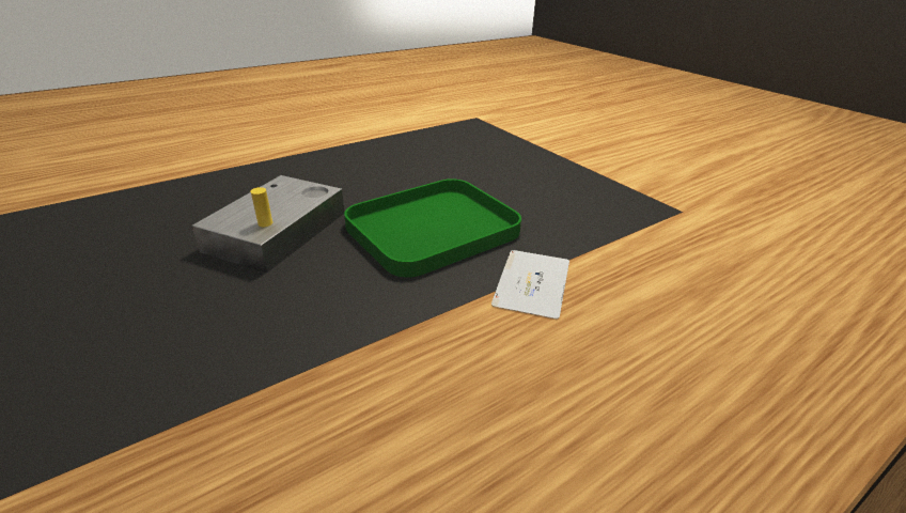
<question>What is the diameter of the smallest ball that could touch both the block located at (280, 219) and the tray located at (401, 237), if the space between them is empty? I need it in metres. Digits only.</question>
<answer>0.014</answer>
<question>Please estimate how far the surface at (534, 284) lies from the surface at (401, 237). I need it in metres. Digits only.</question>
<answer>0.138</answer>
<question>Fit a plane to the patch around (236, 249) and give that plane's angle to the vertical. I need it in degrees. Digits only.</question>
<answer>0</answer>
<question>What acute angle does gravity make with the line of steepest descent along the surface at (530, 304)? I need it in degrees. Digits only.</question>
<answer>90</answer>
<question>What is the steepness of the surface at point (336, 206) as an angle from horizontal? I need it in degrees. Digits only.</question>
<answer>90</answer>
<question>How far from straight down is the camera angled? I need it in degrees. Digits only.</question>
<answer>57</answer>
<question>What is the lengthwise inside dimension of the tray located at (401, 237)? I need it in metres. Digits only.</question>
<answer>0.142</answer>
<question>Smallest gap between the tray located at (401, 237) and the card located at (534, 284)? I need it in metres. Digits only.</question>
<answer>0.014</answer>
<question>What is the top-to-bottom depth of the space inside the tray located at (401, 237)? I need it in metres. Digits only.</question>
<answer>0.014</answer>
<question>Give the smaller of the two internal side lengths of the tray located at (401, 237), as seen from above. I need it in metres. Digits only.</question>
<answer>0.118</answer>
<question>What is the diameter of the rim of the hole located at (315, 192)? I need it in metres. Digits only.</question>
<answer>0.026</answer>
